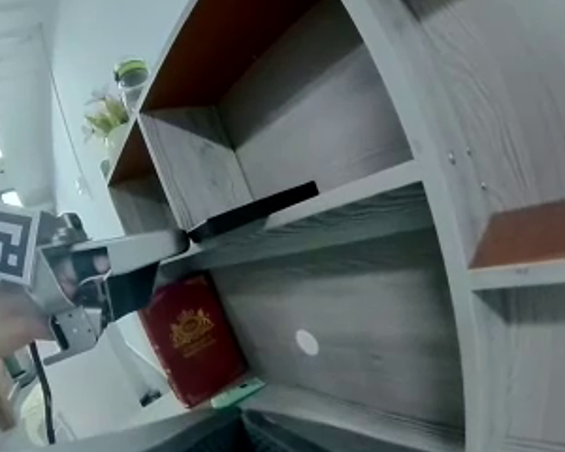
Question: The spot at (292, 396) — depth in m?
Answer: It's 0.476 meters away.

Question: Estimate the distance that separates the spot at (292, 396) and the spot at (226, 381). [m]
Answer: Roughly 0.179 meters.

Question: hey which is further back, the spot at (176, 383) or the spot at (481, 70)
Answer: Probably the spot at (176, 383).

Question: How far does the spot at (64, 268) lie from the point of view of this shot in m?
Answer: The camera is 0.194 meters from the spot at (64, 268).

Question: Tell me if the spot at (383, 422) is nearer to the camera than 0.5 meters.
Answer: yes

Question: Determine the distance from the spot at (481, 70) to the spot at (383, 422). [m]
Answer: About 0.434 meters, straight-line.

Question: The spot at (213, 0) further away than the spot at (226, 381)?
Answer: no

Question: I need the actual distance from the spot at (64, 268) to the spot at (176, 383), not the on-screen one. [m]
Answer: Straight line: 0.435 meters.

